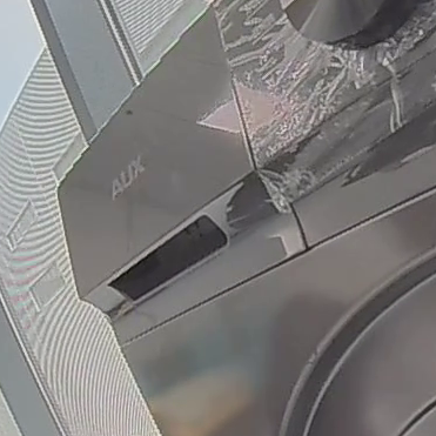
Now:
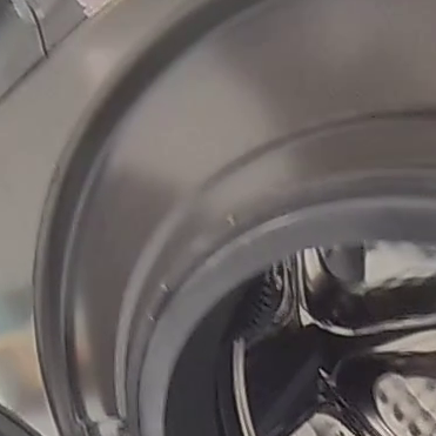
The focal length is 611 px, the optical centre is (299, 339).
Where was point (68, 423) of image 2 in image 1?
out of view
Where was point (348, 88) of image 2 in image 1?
out of view
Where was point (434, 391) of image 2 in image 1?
out of view
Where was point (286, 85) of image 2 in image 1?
out of view
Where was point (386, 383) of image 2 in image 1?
out of view
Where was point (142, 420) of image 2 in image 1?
out of view
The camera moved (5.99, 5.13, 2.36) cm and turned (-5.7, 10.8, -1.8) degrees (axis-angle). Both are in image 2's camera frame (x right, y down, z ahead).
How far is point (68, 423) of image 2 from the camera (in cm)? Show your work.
In image 1: out of view, so can't triangulate
Estimated depth: about 35.3 cm
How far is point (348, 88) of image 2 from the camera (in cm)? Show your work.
In image 1: out of view, so can't triangulate
Estimated depth: about 17.5 cm
